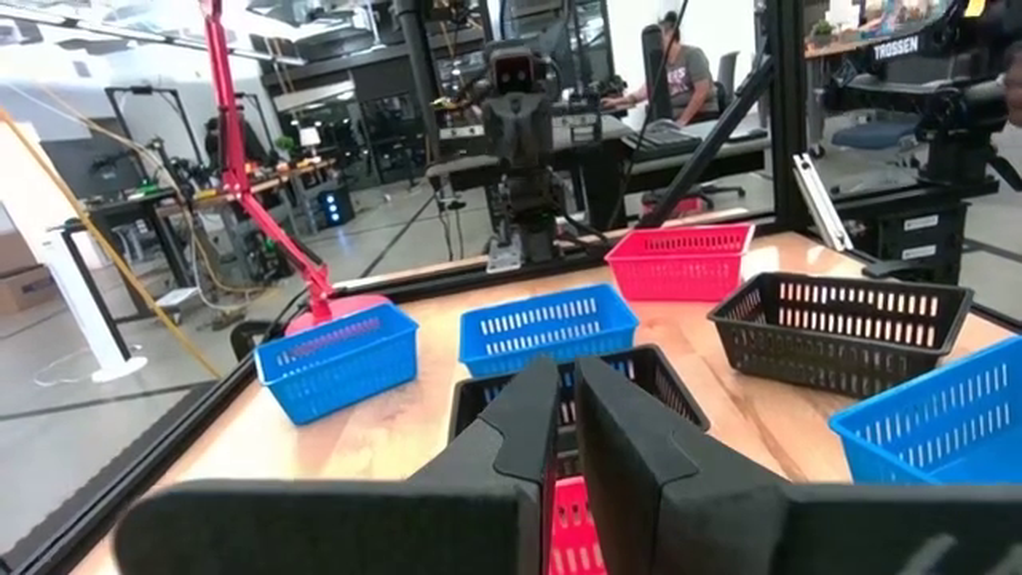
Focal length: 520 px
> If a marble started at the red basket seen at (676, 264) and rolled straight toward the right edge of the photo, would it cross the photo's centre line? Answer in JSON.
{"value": "no"}
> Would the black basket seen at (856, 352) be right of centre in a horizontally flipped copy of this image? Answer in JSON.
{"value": "no"}
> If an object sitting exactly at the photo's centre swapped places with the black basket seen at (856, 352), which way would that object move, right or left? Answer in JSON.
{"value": "right"}
